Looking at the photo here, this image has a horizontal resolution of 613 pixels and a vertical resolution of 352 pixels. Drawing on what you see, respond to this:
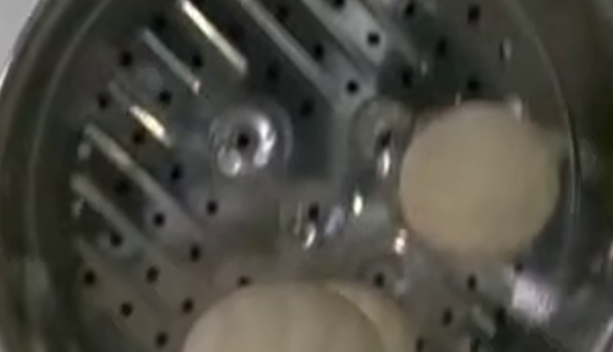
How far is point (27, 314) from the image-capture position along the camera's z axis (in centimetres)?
29.0

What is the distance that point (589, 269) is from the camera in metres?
0.362

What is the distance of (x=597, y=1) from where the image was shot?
31.4 cm

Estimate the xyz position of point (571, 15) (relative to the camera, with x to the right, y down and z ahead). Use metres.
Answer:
(0.120, -0.072, 0.331)

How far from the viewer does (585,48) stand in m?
0.337

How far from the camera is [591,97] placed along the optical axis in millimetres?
350

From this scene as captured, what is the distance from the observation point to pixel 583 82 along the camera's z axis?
35.0cm

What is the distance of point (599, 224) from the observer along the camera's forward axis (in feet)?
1.190

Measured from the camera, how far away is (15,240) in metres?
0.290

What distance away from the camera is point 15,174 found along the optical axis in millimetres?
291
